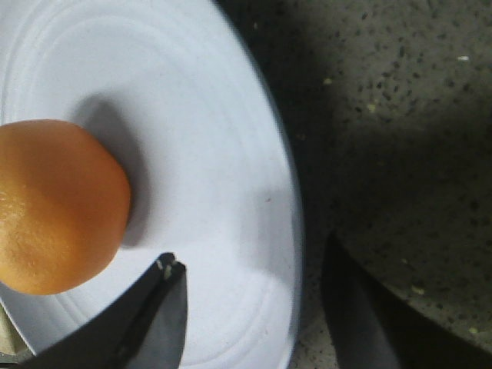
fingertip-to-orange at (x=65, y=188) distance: 8.2 cm
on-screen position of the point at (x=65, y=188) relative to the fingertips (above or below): above
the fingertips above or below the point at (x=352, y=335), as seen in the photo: above
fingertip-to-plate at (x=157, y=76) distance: 9.5 cm
